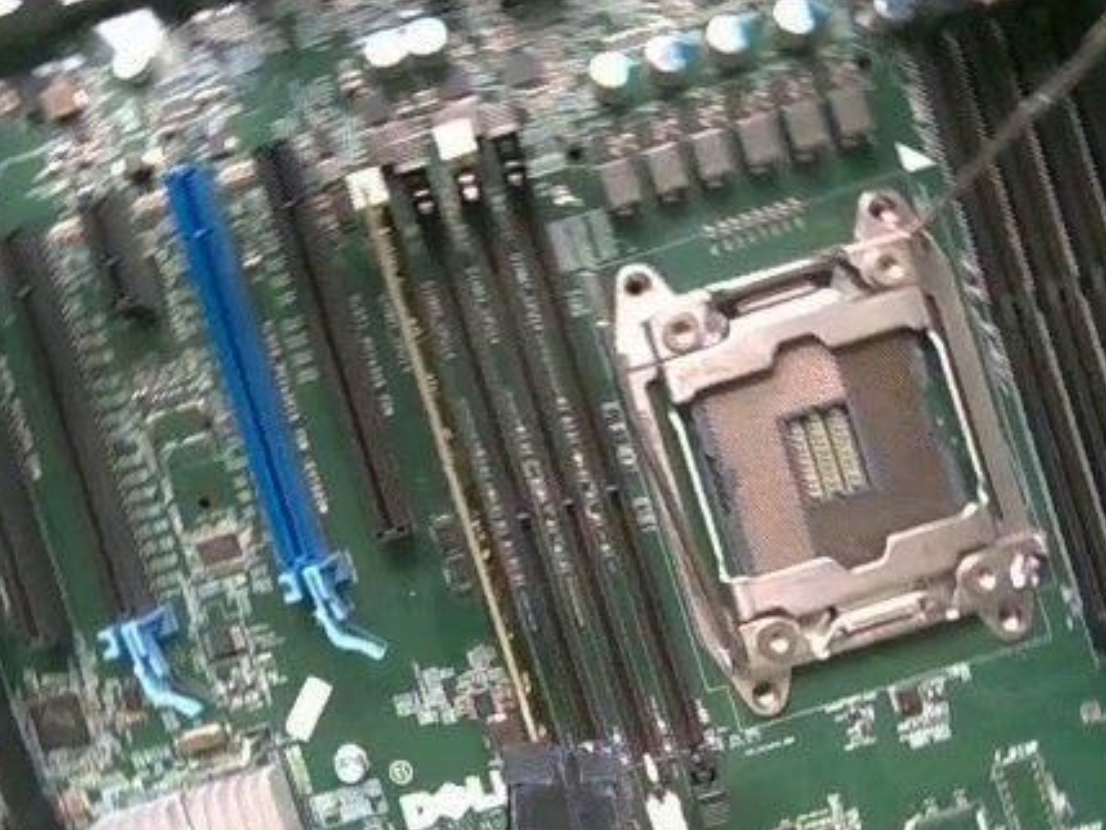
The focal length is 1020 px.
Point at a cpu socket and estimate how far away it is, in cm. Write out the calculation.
Position in the image: (821, 431)
Endpoints: (771, 270), (885, 639)
Size in pixels = sqrt((885 - 771)^2 + (639 - 270)^2) = 386 px
Actual size: about 8.4 cm
Depth = focal length * actual size / size in pixels = 1020 * 8.4 / 386 = 22.2 cm
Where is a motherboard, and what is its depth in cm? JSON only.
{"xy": [436, 354], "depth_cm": 22.6}
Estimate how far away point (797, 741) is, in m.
0.225
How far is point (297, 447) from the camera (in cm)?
22.8
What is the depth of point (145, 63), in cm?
22.8
